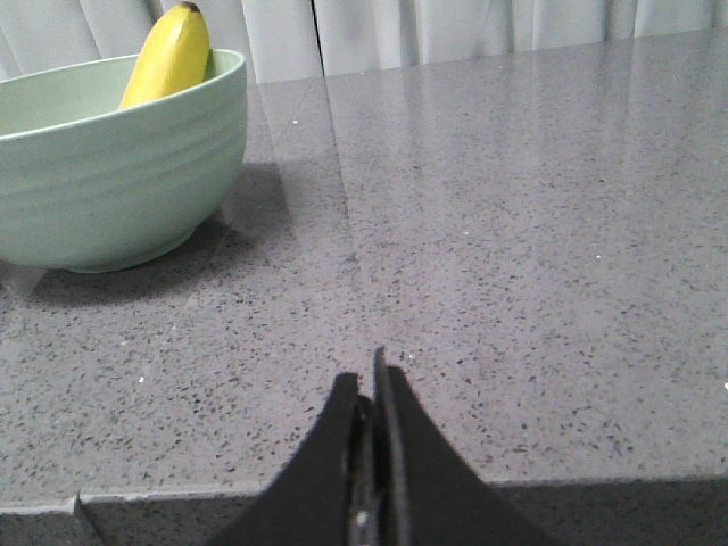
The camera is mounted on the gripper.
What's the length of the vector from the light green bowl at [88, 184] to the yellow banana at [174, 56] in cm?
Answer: 13.5
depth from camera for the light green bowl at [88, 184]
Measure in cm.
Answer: 25.7
